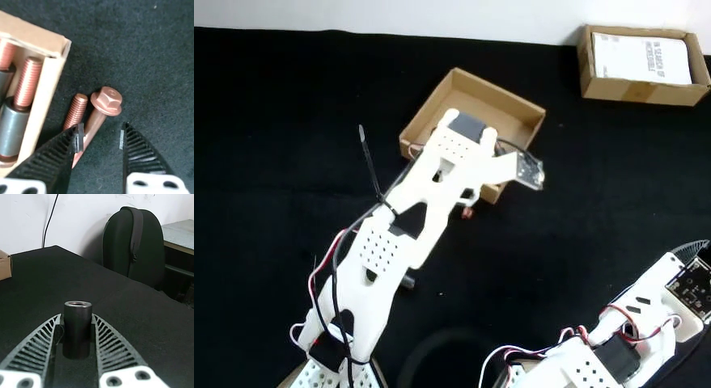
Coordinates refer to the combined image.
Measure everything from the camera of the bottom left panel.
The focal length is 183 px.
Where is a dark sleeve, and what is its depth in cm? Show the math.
Pixel: (76, 331)
Edges: (64, 329), (90, 330)
Apparent size = sqrt((90 - 64)^2 + (330 - 329)^2) = 26 px
Real size ≈ 1.9 cm
Distance = focal length * real size / apparent size = 183 * 1.9 / 26 = 13.4 cm
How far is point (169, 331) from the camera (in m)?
0.33
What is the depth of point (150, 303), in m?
0.41
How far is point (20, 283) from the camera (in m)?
0.41
